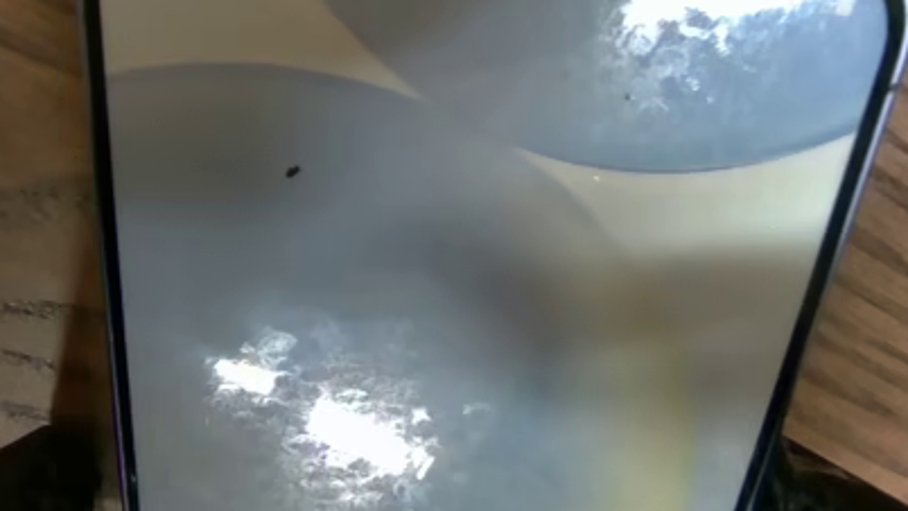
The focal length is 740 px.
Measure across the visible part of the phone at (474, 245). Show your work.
True size ~ 7.8 cm
Endpoints: (102, 245), (841, 245)
Size in the image = 841 - 102 = 739 px
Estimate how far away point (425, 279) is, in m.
0.077
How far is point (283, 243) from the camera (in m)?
0.075
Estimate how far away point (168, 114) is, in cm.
7.1
